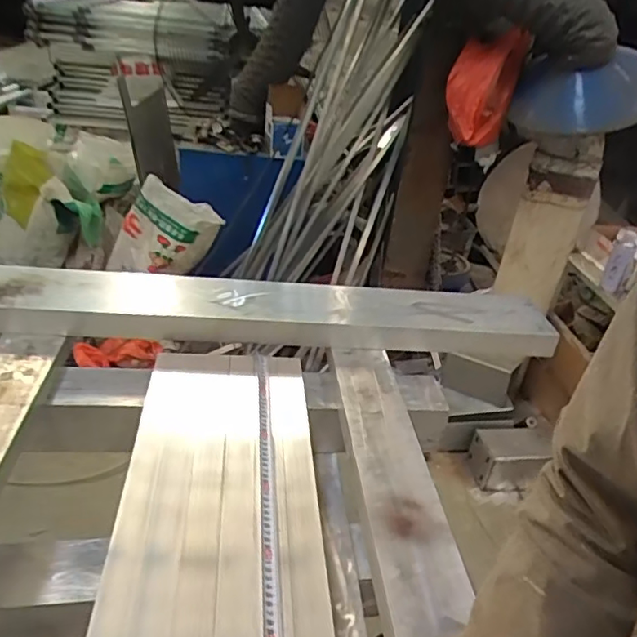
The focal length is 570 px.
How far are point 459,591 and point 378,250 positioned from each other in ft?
5.578

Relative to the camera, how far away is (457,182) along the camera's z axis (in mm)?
2824

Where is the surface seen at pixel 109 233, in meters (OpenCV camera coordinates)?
(-0.770, -0.314, 2.090)

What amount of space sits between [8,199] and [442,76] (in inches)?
60.84

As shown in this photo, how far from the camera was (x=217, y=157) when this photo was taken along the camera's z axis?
6.601ft

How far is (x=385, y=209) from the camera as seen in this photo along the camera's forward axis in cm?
207.3

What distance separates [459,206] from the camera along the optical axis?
112.55 inches

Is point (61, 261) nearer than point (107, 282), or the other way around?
point (107, 282)

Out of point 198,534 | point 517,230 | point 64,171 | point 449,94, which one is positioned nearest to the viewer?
point 198,534

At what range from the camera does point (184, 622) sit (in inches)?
22.84

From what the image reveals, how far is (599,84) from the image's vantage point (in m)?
1.568

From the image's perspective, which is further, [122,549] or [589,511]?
[122,549]

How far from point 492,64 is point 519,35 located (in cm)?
12.2

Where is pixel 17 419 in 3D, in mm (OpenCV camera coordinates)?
(-405, 136, 767)

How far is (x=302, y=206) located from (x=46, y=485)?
47.80 inches

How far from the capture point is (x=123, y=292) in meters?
0.973

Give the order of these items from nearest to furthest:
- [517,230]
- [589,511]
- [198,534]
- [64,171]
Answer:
[589,511] → [198,534] → [517,230] → [64,171]

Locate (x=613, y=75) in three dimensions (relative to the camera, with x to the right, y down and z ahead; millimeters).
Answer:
(815, -671, 1564)

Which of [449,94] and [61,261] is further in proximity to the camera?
[61,261]

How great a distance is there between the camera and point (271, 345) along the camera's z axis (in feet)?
3.153

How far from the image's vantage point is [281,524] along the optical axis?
682 millimetres

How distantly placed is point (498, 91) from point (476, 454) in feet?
3.653

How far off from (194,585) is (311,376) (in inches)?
16.99
